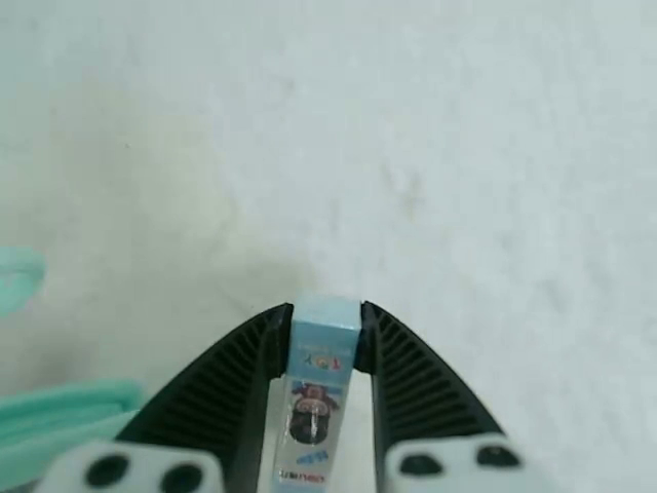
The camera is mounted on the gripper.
- Estimate how far from the lens the point at (231, 427) is. (Unit: centimeters) Number only.
= 8.9
- What distance separates the small light-blue eraser box at (318, 369) from the camera (centimeters)? Number only.
= 12.8
- The point at (272, 207): less than 24 cm from camera? (Y/N)
= Y
- For this image, determine the depth of the point at (309, 142). (Unit: centimeters) Number only.
= 18.5
- Is the gap between the camera and the point at (155, 106) smaller than 30 cm? (Y/N)
= Y
- How far off is the point at (432, 329) from whoever took this picture (centimeters)? Number only.
= 17.3
- What's the distance to the point at (45, 296) from the camera position (centimeters)? Number only.
= 19.5
